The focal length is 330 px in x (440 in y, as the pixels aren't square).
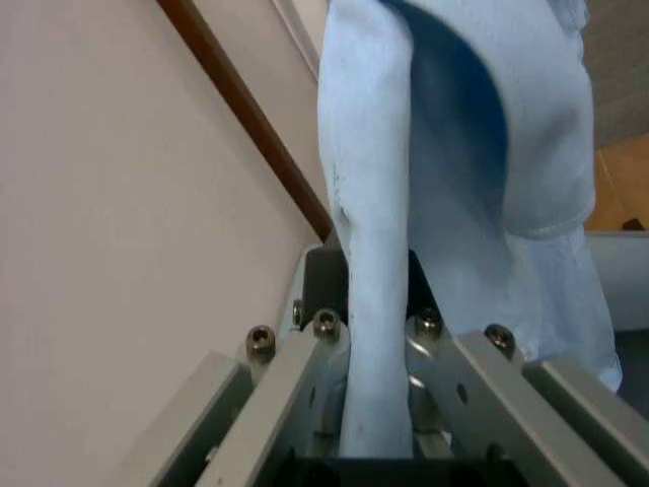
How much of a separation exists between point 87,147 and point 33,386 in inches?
9.97

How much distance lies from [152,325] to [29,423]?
156mm

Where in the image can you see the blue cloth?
(375, 335)

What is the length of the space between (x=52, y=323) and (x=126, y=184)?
18.3cm

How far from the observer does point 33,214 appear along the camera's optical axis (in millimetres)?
412

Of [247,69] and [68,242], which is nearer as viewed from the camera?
[68,242]

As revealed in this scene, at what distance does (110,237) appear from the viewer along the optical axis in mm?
473

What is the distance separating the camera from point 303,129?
1.040 m

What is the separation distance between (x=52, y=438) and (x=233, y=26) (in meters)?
0.779

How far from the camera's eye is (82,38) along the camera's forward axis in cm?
51.5

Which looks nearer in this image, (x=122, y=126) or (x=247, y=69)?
(x=122, y=126)

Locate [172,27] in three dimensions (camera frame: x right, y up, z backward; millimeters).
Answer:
(-296, 325, -649)

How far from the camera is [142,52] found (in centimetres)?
59.0

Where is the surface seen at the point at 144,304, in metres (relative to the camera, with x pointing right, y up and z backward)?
(-0.264, -0.065, -0.487)

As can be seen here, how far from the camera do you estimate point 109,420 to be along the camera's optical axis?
0.417 m

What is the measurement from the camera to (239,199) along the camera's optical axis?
0.688 meters

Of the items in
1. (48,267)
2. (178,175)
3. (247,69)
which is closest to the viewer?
(48,267)

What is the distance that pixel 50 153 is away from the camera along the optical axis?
0.443 metres
